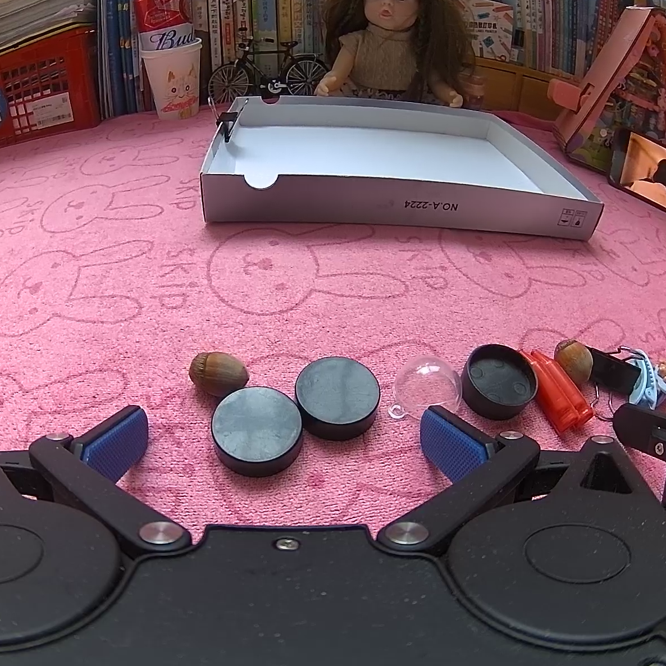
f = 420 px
When passing the black cap at (501, 381) over to the acorn at (218, 373), does the object travel leftward in the photo?
Options: yes | no
yes
Which word wrongly describes where the acorn at (218, 373) is relative to the black cap at (501, 381), right or left?
Options: right | left
right
